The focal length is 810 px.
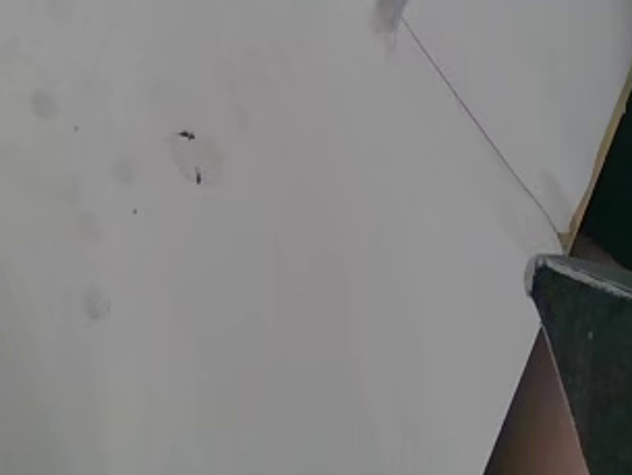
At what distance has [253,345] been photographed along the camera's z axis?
0.210 meters

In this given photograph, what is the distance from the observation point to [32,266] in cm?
17.3

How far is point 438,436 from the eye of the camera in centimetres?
25.0

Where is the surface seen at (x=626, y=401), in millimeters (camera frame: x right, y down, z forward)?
(31, 16, 87)

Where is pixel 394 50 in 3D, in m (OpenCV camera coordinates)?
(0.027, -0.065, 0.287)

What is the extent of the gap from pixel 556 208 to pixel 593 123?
2.42 inches

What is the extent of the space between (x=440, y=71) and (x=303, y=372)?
0.135 m

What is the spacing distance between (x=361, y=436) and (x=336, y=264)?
4.8cm

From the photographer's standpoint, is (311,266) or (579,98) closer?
(311,266)

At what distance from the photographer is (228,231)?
0.703ft

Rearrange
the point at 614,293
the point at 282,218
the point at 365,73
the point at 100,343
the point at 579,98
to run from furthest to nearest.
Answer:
the point at 579,98 > the point at 365,73 > the point at 282,218 > the point at 100,343 > the point at 614,293

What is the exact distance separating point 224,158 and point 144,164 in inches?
1.04

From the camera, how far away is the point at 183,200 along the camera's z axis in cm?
20.7

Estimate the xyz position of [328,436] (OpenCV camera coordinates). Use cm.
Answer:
(0.3, 5.2, 22.0)

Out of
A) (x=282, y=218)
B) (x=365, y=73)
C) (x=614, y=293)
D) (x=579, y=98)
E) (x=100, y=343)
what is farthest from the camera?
(x=579, y=98)

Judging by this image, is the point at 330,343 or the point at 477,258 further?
the point at 477,258

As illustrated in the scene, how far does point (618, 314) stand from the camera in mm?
88

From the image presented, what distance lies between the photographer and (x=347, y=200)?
0.817 feet

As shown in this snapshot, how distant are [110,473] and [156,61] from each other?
0.105 metres

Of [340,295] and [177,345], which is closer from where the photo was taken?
[177,345]

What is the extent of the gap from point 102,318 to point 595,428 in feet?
0.387

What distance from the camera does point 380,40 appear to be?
0.927 ft

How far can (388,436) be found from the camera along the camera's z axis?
0.772 feet
